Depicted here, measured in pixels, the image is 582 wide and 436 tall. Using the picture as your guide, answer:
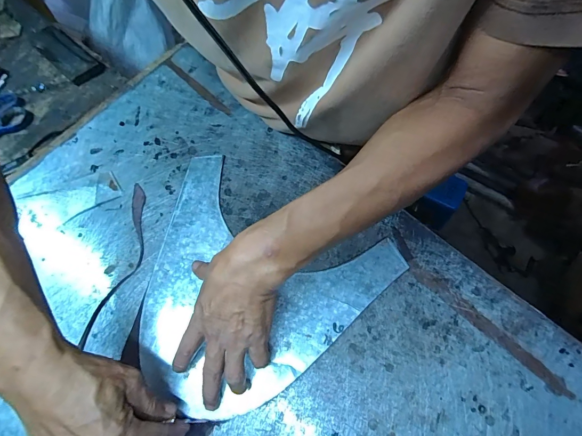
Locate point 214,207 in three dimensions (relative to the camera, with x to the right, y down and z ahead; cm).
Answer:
(-9.8, -1.2, 41.9)

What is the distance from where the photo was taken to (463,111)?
0.251m

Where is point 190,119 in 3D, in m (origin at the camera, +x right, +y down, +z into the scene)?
(-0.145, -0.140, 0.473)

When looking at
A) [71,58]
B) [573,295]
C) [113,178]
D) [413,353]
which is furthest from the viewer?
[573,295]

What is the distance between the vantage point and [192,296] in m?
0.377

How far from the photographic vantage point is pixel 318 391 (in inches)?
13.20

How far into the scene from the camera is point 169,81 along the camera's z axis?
49.4 cm

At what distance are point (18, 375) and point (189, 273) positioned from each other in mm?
182

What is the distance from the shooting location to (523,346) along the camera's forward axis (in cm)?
34.7

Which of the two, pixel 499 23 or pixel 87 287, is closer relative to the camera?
pixel 499 23

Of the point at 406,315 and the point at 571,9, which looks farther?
the point at 406,315

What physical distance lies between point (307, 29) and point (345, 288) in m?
0.261

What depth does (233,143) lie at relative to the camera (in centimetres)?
45.7

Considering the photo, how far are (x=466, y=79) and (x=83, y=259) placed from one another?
1.450 feet

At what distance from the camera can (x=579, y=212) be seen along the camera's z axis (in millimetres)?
1384

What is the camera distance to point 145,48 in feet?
3.624

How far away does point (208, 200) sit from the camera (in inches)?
16.60

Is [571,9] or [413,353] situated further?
[413,353]

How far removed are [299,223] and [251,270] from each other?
0.056 metres

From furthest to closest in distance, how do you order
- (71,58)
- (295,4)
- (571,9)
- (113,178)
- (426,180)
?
(71,58), (113,178), (426,180), (295,4), (571,9)

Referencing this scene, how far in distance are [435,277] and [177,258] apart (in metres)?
0.309

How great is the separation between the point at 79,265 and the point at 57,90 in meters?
0.322

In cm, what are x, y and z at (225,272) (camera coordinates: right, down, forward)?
(-5.7, 4.8, 28.2)
